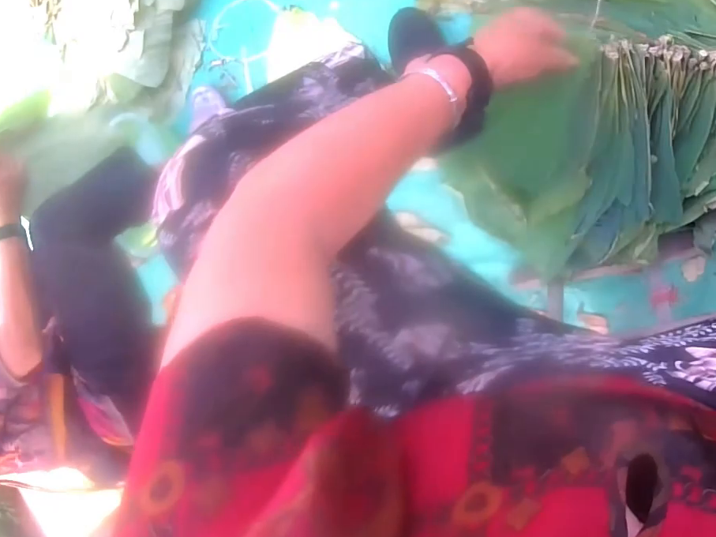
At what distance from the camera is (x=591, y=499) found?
17.2 cm

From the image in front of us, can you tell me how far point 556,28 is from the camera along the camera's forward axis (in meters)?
0.41

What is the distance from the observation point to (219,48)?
0.95 m

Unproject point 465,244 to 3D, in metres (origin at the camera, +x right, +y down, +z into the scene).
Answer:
(0.172, -0.041, 0.774)

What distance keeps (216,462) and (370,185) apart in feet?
0.68

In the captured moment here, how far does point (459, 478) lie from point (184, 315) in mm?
170

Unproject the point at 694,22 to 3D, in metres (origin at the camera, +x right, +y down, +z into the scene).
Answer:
(0.380, -0.313, 0.423)

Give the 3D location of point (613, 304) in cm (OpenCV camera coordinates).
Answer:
(39.5, 5.0, 68.1)

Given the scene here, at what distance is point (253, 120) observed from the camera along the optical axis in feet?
1.26

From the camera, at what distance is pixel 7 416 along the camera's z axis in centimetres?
65.1

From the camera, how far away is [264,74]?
0.91 m

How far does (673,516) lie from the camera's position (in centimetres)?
15.3

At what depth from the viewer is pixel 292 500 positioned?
146mm

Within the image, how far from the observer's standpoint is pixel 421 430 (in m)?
0.23
